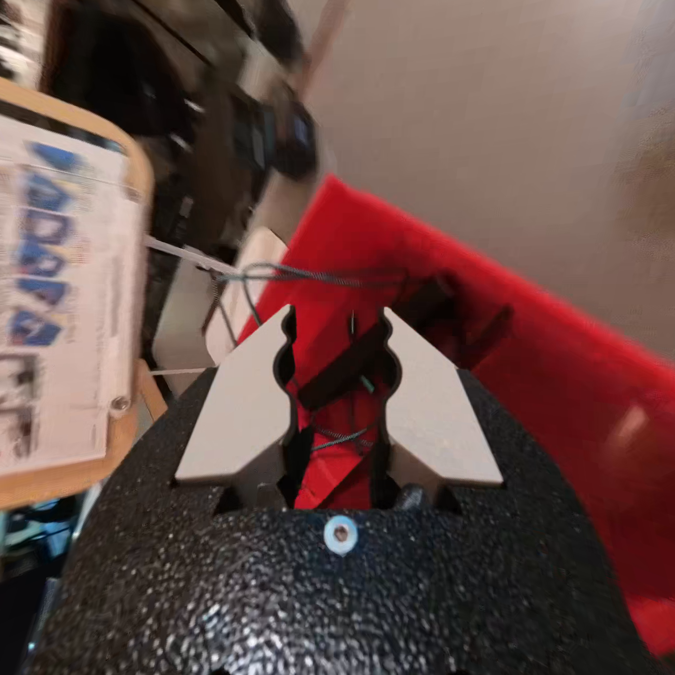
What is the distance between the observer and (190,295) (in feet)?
1.743

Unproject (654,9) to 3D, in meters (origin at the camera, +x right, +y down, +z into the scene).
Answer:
(0.202, -0.209, 0.180)

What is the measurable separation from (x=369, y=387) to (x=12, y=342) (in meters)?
0.291

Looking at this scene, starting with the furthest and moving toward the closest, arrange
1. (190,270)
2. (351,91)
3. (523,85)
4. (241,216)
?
(190,270)
(241,216)
(351,91)
(523,85)

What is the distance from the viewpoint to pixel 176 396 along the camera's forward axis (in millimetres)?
543

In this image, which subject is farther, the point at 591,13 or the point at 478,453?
the point at 591,13

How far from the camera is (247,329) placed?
0.248 meters

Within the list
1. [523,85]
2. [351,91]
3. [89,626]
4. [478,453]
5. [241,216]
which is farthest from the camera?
[241,216]

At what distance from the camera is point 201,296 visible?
1.663 ft

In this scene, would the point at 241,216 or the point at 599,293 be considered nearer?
the point at 599,293

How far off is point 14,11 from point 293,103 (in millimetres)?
1766

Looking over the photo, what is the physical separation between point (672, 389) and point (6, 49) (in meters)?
2.125

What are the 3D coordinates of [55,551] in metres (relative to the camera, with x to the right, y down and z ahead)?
(-3.035, 2.298, 3.043)

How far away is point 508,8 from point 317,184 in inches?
8.57

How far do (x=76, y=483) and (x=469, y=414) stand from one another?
32.3cm

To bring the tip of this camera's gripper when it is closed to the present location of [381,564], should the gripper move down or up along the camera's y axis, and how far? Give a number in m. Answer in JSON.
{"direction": "down", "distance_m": 0.052}

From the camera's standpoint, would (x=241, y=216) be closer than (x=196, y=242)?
Yes

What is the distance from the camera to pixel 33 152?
0.235 meters

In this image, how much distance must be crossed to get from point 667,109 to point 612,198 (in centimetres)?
5.4

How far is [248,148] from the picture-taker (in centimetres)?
33.1

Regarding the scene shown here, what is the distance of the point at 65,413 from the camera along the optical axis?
0.239m

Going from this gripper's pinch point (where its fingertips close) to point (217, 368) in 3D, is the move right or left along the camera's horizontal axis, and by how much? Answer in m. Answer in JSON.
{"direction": "left", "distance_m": 0.039}

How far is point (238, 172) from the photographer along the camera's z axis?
0.449m

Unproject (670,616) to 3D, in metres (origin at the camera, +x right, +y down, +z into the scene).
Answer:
(0.151, 0.127, 0.129)

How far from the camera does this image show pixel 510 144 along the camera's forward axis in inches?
8.83

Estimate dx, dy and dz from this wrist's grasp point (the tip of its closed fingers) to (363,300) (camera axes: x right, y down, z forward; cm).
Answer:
(2.7, -2.3, 14.1)

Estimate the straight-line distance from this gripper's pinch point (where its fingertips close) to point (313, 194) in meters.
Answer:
0.259
